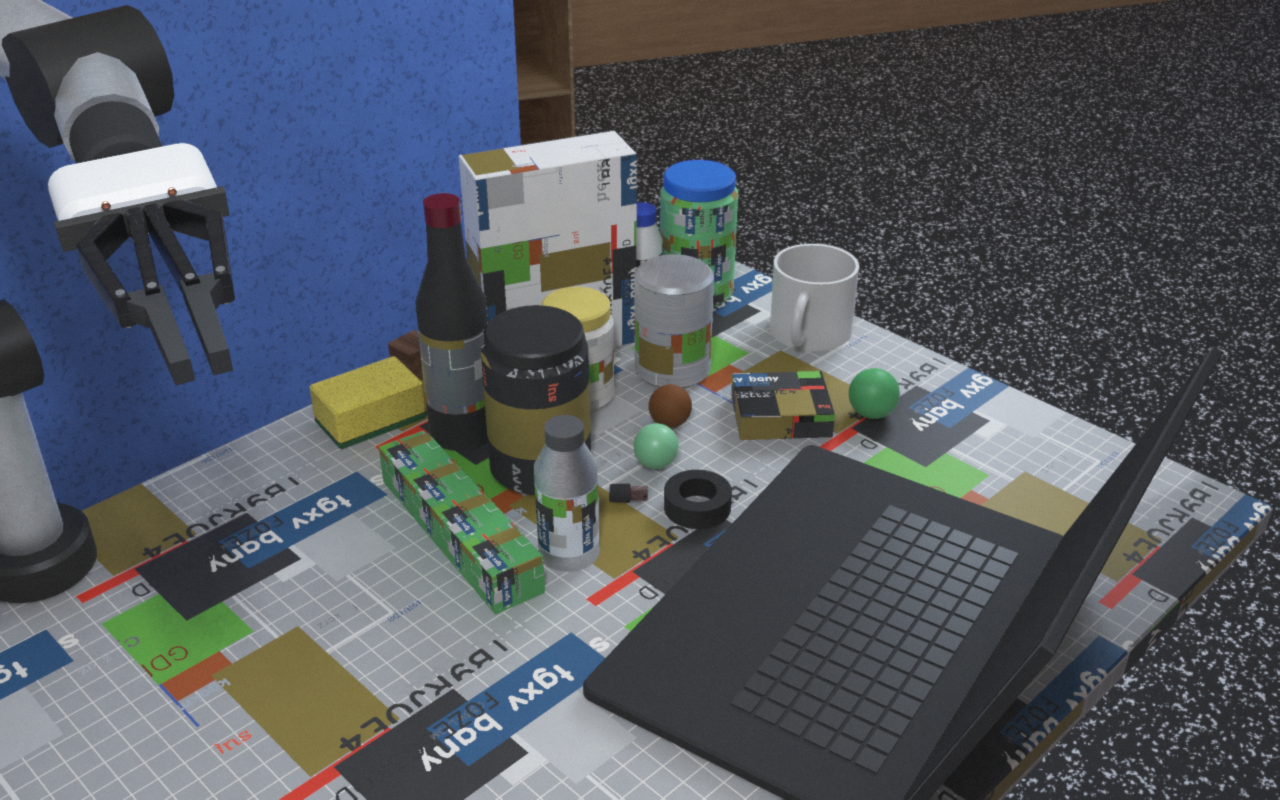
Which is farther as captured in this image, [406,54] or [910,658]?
[406,54]

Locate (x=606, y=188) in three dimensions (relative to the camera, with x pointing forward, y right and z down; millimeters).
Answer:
(1238, -31, -196)

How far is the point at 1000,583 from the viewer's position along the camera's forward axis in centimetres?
103.2

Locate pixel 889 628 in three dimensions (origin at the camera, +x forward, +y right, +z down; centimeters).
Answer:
(98.9, 18.5, 16.9)

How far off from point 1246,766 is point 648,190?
2096 millimetres

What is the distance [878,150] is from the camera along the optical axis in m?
3.719

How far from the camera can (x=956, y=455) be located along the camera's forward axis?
1.189 meters

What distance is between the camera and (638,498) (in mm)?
1129

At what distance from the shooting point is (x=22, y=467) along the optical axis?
0.990m

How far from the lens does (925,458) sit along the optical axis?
3.888ft

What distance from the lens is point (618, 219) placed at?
1.261m

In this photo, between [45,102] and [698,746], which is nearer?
[45,102]

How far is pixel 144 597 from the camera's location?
3.399 feet

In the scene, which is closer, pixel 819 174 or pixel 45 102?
pixel 45 102

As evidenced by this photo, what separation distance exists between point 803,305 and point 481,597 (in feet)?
1.463

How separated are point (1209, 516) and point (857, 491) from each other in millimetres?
294

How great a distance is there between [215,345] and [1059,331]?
2.546 metres
